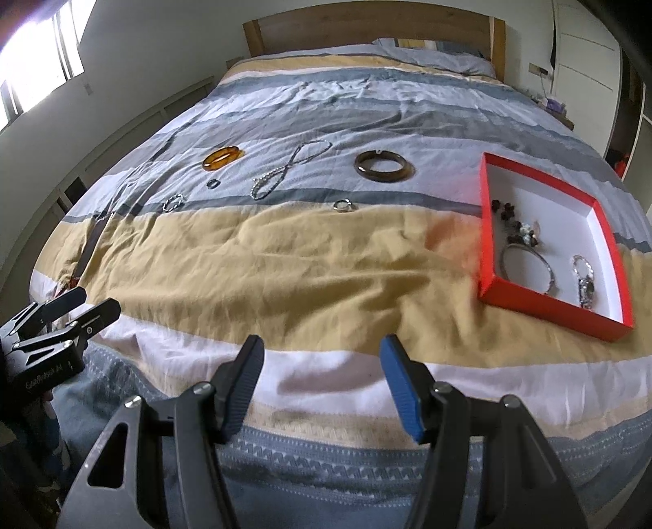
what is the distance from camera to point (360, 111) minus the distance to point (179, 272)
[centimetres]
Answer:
about 22.4 cm
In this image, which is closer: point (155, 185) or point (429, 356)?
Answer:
point (429, 356)
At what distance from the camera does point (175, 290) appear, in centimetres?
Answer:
about 21.7 cm
